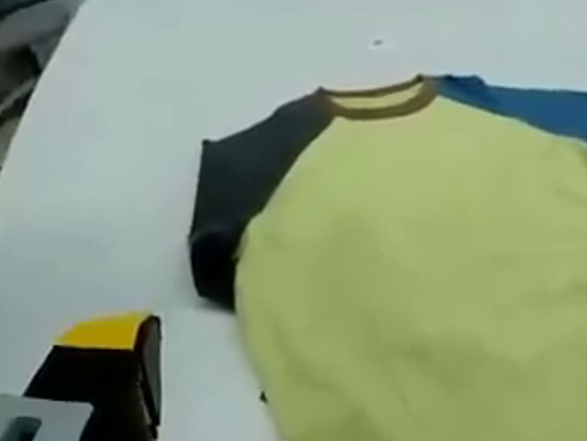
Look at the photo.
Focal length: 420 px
In camera coordinates, point x=108, y=100 has a depth of 17.9 inches.
Point x=156, y=104 lies at roughly 17.4 inches from the camera.
Point x=584, y=180 appears at a camera distance of 12.4 inches.
In the real scene, point x=236, y=90 and point x=584, y=180 are separated by 14.6 inches, point to point.
